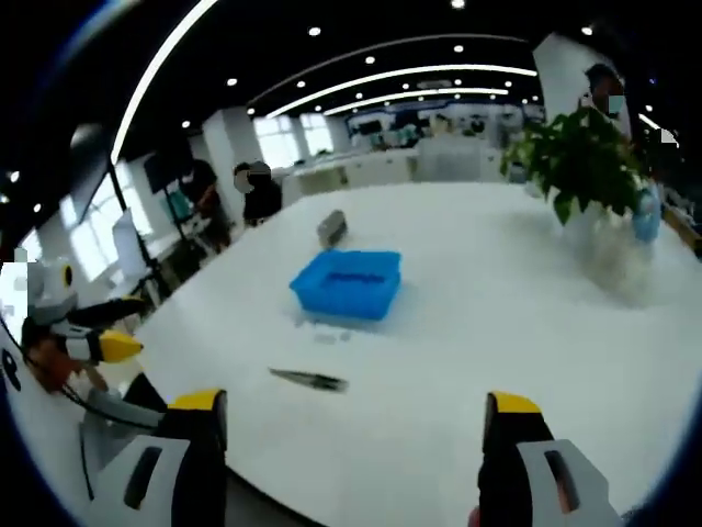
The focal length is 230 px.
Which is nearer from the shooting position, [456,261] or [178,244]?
[456,261]

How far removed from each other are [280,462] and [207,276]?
66.9 cm

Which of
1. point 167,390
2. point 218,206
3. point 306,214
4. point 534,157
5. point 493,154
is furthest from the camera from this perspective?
point 218,206

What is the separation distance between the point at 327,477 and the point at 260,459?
8.4cm

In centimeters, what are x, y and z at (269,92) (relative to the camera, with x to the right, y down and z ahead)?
(-156.4, -347.7, 305.5)

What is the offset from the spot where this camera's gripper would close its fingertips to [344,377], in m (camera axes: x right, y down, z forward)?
(-0.015, 0.062, 0.153)

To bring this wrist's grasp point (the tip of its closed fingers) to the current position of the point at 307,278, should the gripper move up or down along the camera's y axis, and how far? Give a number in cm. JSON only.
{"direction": "up", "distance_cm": 6.5}

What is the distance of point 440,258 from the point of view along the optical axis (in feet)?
1.48

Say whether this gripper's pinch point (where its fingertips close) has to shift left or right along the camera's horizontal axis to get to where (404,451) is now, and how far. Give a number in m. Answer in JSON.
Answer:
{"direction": "right", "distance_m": 0.047}

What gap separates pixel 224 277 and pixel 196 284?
0.425 feet

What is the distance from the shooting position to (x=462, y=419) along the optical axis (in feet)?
0.64

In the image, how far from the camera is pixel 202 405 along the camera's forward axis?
0.254ft

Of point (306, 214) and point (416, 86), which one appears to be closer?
point (306, 214)

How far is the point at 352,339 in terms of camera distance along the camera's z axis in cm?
32.9

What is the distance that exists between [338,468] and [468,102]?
5604 millimetres

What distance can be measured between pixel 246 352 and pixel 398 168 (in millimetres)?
2538

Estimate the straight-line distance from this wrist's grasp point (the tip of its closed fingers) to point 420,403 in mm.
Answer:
144

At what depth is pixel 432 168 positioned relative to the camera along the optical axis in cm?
141.0

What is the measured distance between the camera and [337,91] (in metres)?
4.15

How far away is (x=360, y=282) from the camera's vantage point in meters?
0.44

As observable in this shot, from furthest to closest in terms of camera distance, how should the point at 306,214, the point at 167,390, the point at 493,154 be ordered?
the point at 493,154 → the point at 306,214 → the point at 167,390

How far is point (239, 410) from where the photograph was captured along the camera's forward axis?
25.6 cm

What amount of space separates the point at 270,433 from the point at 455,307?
313 mm

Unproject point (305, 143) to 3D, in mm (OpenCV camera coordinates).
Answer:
(-1246, -3545, 5185)

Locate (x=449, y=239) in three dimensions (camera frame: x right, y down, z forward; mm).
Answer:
(223, -94, 505)

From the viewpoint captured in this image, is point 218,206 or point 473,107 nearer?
point 218,206

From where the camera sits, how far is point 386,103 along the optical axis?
4.44 metres
